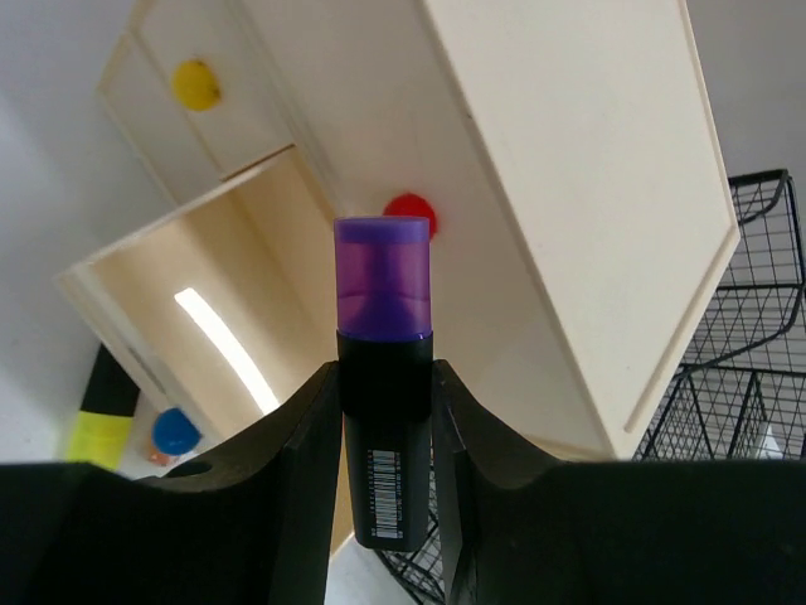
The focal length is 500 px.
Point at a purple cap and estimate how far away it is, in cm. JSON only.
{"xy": [382, 252], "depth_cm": 12.6}
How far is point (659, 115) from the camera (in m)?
0.21
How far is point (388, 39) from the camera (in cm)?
13.4
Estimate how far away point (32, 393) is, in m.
0.26
